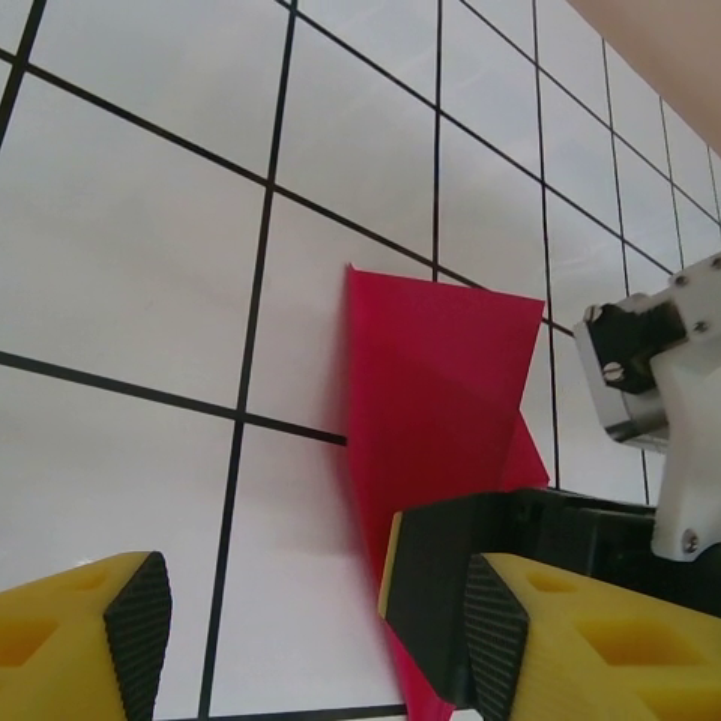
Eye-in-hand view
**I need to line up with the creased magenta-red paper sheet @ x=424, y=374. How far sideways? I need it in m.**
Right: 0.050 m

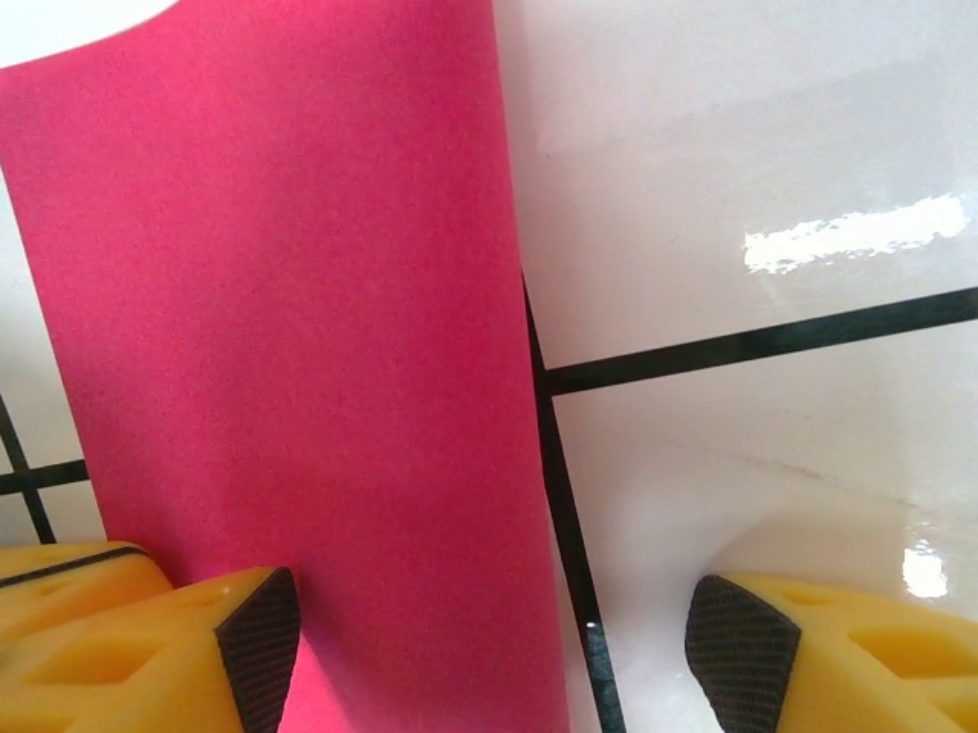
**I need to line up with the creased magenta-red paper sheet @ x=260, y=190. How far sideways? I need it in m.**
Left: 0.036 m

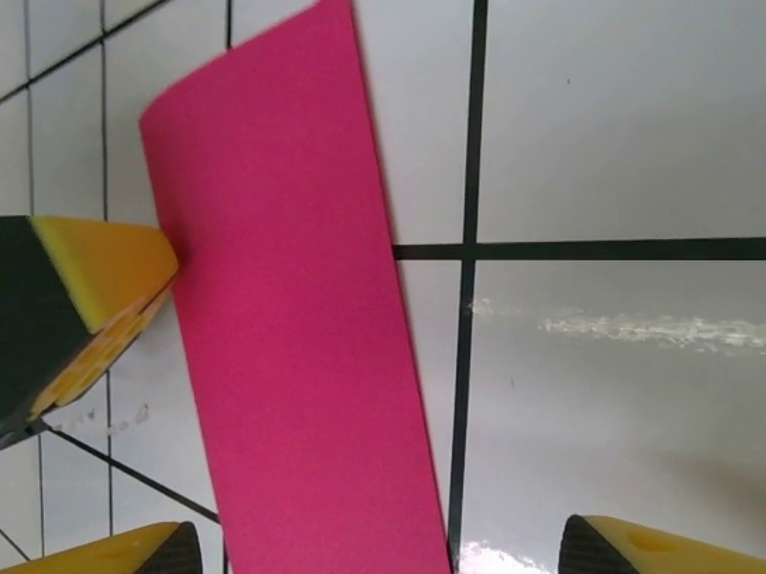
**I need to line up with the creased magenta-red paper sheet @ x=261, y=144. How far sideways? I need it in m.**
Left: 0.037 m

